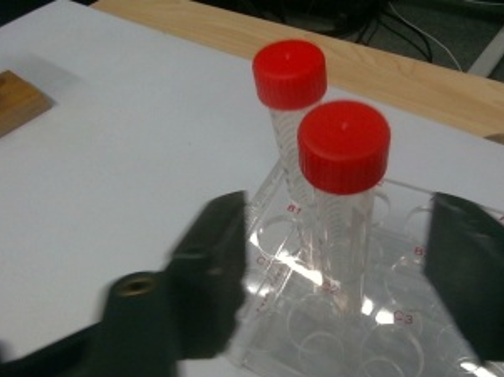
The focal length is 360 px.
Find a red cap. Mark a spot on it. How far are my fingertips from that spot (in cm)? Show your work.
Where the fingertips would meet: pixel (330, 220), depth ~ 11.2 cm
Red cap: pixel (344, 130), depth ~ 7.8 cm
Ahead = object depth - fingertip depth = 7.8 - 11.2 = -3.4 cm
Right of the fingertips ~ 0.0 cm
Down from the fingertips ~ -2.1 cm
Distance = sqrt(ahead**2 + right**2 + down**2) = sqrt((-3.4)**2 + 0.0**2 + (-2.1)**2) = 4.0 cm
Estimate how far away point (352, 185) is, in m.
0.08
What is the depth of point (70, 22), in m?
0.42
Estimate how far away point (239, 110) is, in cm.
29.0
